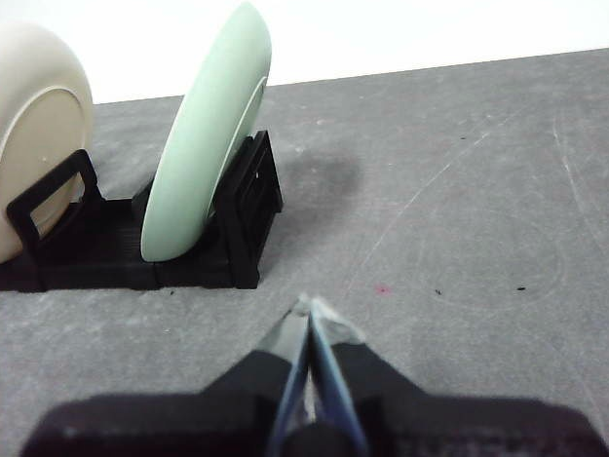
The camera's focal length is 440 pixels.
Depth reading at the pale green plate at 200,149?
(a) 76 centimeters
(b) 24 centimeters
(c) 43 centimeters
b
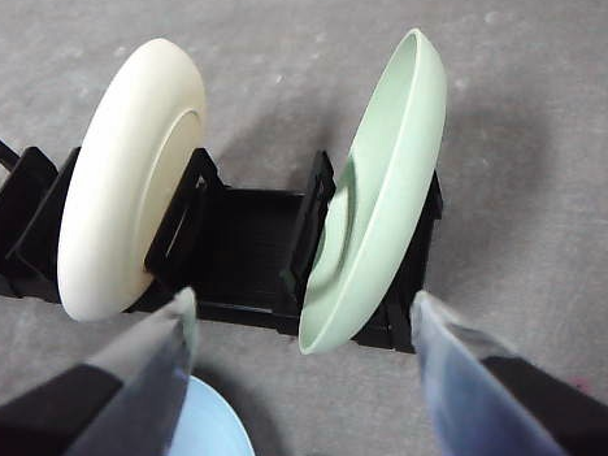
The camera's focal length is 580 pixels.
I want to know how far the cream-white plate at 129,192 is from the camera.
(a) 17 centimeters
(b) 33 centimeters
b
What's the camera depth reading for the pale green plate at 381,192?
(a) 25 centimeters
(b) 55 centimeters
a
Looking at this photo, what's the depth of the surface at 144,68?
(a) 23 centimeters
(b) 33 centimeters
b
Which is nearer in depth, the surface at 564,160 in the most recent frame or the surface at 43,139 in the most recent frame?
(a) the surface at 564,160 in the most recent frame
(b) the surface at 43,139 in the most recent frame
a
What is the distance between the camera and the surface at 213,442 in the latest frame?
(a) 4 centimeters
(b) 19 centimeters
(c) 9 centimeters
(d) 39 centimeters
d
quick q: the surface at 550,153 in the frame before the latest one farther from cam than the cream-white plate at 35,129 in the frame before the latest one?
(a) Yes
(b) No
a
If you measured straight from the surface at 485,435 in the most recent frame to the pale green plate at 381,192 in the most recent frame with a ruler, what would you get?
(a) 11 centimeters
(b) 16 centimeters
b
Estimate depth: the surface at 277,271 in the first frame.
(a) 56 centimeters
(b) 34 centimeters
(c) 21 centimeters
b
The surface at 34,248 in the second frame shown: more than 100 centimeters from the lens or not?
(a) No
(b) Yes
a
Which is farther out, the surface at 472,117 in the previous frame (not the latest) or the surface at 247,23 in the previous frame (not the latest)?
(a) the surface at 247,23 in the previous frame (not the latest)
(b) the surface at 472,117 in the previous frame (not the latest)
b
